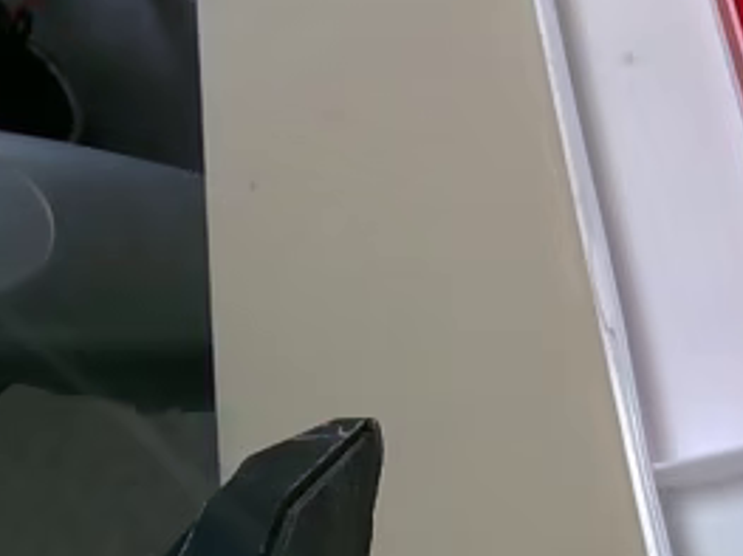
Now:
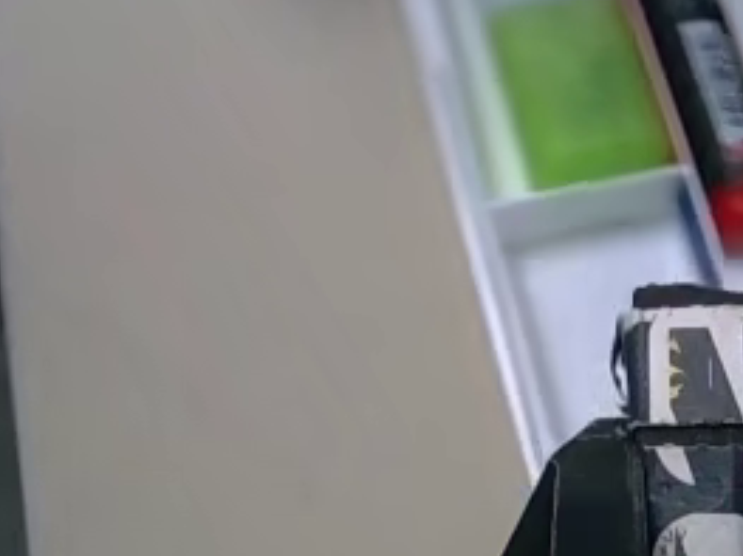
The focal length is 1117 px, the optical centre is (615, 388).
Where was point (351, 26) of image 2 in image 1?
[532, 268]
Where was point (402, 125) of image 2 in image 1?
[577, 368]
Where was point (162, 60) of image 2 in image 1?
[361, 308]
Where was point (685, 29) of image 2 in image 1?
out of view
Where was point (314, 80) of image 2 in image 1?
[497, 324]
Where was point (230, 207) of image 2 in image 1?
[417, 453]
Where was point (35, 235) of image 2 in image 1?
hidden
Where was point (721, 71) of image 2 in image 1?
out of view
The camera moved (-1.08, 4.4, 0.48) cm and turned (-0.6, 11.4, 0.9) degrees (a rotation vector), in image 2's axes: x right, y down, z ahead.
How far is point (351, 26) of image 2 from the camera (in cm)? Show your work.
Same point in image 1: (532, 268)
Lens distortion: small
Corrected for the turn = (532, 268) rotated by (0.6, -11.4, -0.9) degrees = (300, 255)
Shift in y = 255 − 26 = 229 px
Pixels from centre = 255 − 388 = -133 px
Depth = (focal length × move down − pixels from centre × move ahead) ÷ shift = (1117 × 4.4 − (-133) × 0.48) ÷ 229 = (4914.8 − (-63.84)) ÷ 229 = 4978.64 ÷ 229 = 21.7 cm
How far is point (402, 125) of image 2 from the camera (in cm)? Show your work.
Same point in image 1: (577, 368)
Lens distortion: small
Corrected for the turn = (577, 368) rotated by (0.6, -11.4, -0.9) degrees = (350, 358)
Shift in y = 358 − 125 = 233 px
Pixels from centre = 358 − 388 = -30 px
Depth = (focal length × move down − pixels from centre × move ahead) ÷ shift = (1117 × 4.4 − (-30) × 0.48) ÷ 233 = (4914.8 − (-14.4)) ÷ 233 = 4929.2 ÷ 233 = 21.2 cm
